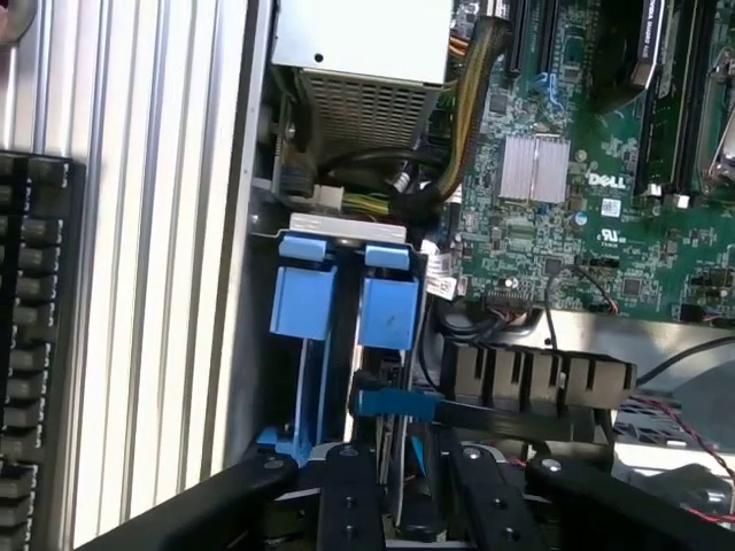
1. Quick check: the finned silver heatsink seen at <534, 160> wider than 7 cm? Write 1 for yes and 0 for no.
0
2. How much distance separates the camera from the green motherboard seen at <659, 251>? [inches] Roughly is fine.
Approximately 12 in
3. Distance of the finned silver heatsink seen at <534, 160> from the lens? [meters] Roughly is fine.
Approximately 0.30 m
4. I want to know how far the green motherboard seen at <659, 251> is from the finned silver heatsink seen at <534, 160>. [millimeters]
Approximately 113 mm
